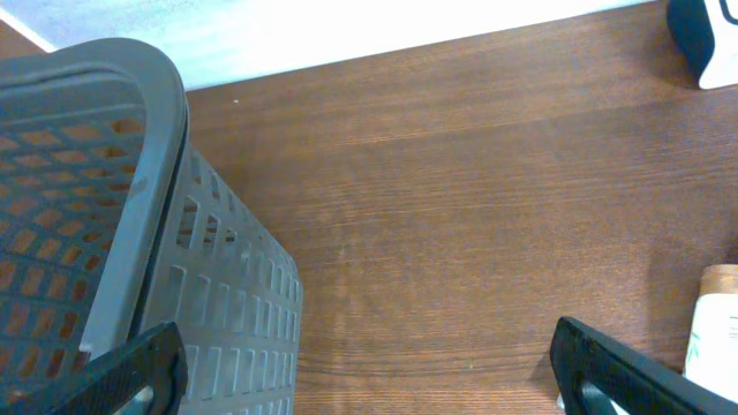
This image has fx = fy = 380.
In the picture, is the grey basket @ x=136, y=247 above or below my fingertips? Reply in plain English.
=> In the picture, the grey basket @ x=136, y=247 is above the fingertips.
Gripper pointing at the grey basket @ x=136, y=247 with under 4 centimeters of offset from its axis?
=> no
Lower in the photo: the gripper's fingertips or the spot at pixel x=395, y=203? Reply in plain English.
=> In the photo, the gripper's fingertips appear lower than the spot at pixel x=395, y=203.
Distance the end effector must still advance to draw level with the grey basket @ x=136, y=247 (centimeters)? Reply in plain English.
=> To be level with the grey basket @ x=136, y=247, the gripper must still advance 4.8 centimeters.
